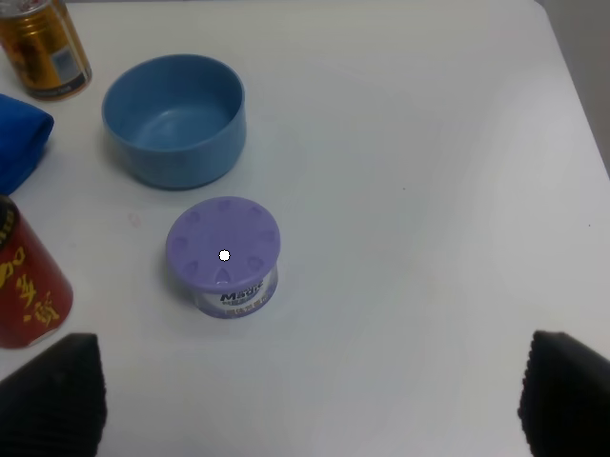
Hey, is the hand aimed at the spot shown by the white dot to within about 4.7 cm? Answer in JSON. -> {"answer": false}
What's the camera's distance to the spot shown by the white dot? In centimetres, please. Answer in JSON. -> {"answer_cm": 38.4}
